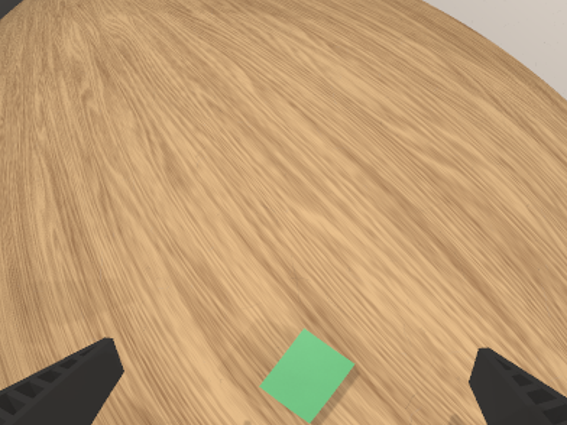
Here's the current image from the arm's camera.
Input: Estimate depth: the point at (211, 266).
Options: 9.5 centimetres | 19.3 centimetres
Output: 19.3 centimetres
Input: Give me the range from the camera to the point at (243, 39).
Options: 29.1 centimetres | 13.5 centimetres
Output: 29.1 centimetres
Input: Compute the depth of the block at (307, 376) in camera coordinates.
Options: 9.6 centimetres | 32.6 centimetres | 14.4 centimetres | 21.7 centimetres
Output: 14.4 centimetres
